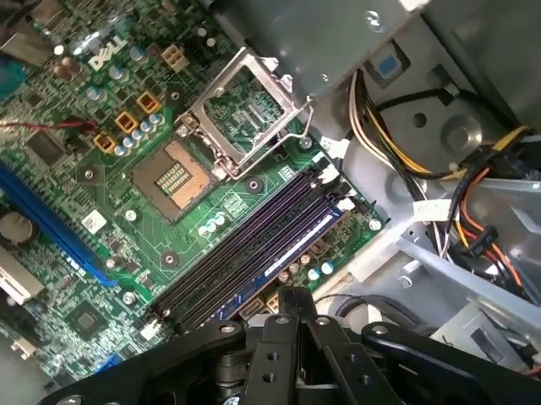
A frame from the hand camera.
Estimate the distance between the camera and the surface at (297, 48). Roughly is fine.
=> 15 cm
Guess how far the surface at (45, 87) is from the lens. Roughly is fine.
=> 20 cm
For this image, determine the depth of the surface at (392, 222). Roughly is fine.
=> 23 cm
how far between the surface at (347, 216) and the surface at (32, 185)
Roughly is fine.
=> 20 cm
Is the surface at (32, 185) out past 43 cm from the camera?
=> No
